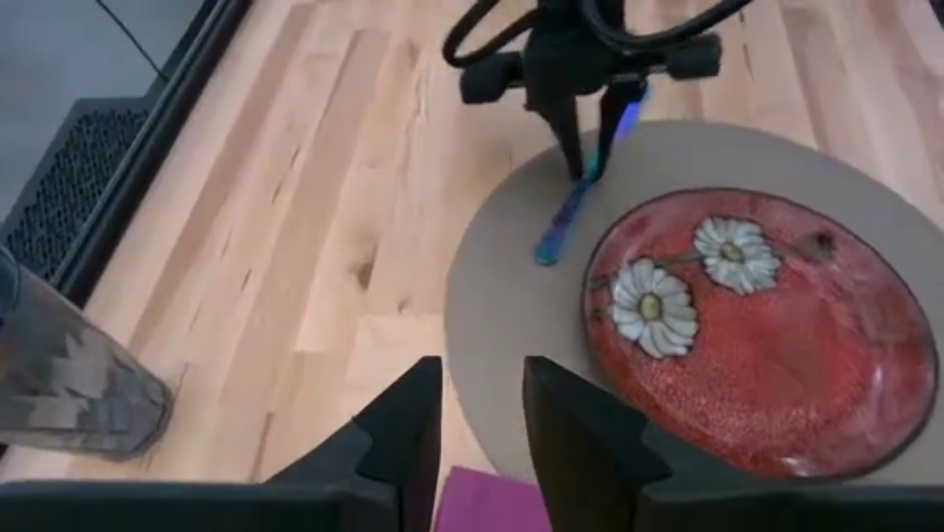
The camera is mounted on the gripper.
Q: how far do the fingers have to go forward to get to the red speckled plate located at x=762, y=339
Roughly is fine. Don't use digits.
A: eight inches
Q: Measure the sideways offset of the red speckled plate located at x=762, y=339 from the jaws. Roughly is fine. Don't use digits.
A: right eight inches
